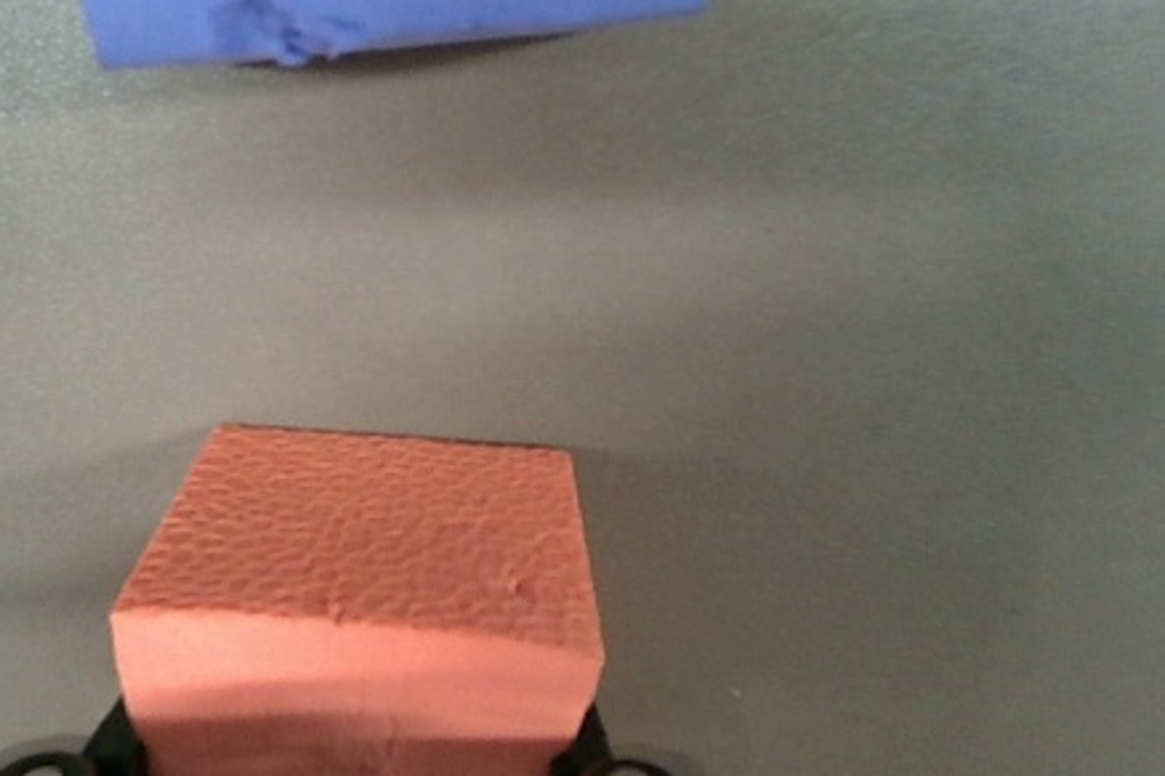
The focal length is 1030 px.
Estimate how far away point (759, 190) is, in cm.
16.4
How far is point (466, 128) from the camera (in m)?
0.16
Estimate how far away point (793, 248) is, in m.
0.17
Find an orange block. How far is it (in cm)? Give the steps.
Location: (360, 655)
Endpoints: (126, 697), (591, 697)
Apparent size = 591 - 126 = 465 px
Actual size: about 5.5 cm
Depth = focal length * actual size / apparent size = 1030 * 5.5 / 465 = 12.2 cm
